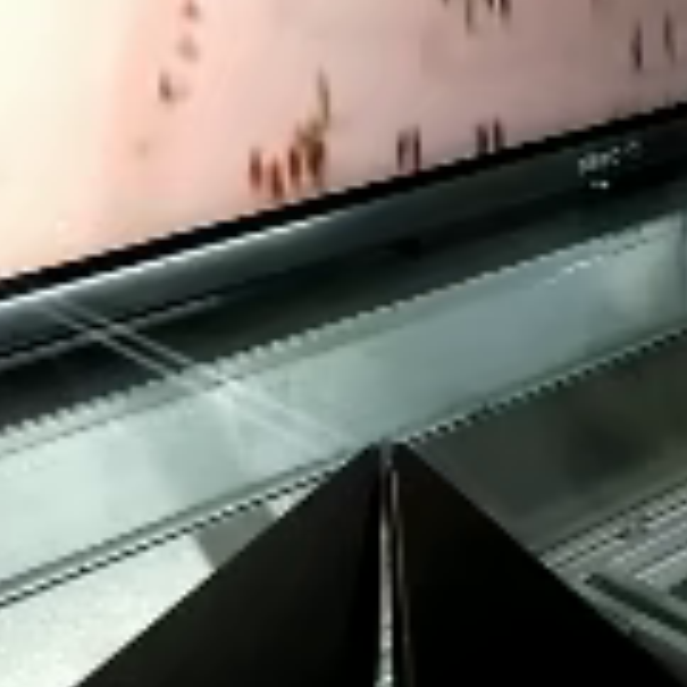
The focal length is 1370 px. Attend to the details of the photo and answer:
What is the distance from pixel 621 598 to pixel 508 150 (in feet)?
0.452

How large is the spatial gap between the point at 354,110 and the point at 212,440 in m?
0.098

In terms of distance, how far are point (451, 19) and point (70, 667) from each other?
0.201 meters

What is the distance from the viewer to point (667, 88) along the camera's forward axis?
0.438m

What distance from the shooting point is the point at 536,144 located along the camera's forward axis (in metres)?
0.413

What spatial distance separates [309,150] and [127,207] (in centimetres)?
5.5

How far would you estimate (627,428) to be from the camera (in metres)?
0.442

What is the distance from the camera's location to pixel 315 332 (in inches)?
14.39

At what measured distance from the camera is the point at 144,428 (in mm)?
334

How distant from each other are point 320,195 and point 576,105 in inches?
3.81

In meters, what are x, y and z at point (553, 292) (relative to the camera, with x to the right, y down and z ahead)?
(0.063, -0.015, 0.411)

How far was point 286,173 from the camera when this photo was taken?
14.31 inches

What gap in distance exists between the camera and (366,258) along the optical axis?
1.254 feet

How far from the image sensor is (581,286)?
16.41 inches

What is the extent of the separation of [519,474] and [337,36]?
0.145m

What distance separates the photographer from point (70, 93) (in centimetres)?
32.6

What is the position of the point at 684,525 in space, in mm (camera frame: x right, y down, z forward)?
(108, 58, 434)

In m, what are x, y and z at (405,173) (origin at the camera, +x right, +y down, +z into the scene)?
(0.018, -0.048, 0.386)
